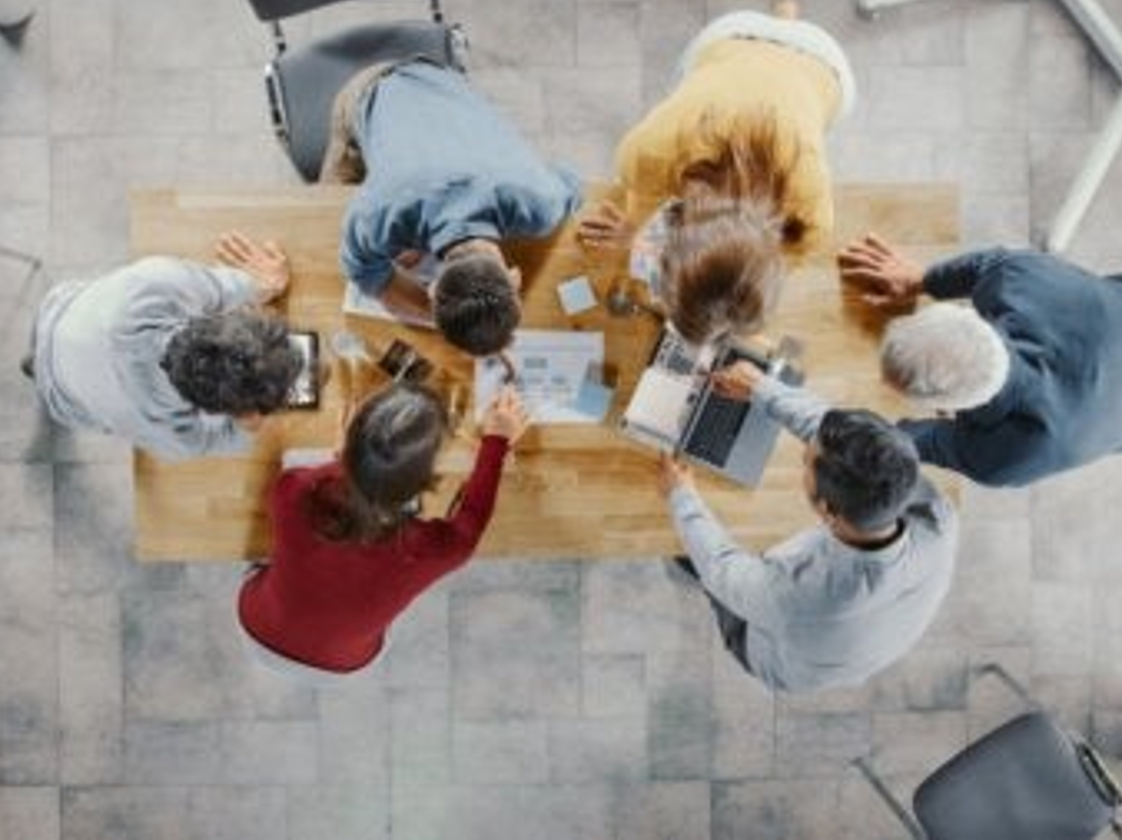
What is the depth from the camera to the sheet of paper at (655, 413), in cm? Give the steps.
Edge pixels: (670, 371), (646, 440)
True span across the view ≈ 16.3 cm
Span in the image = sqrt((670 - 646)^2 + (440 - 371)^2) = 73 px
Focal length ≈ 1290 px
Depth = focal length * true span / span in the image = 1290 * 16.3 / 73 = 288.0 cm
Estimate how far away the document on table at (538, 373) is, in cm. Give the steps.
Edge pixels: (473, 388), (610, 388)
True span across the view ≈ 31.4 cm
Span in the image = 610 - 473 = 137 px
Depth = focal length * true span / span in the image = 1290 * 31.4 / 137 = 295.7 cm
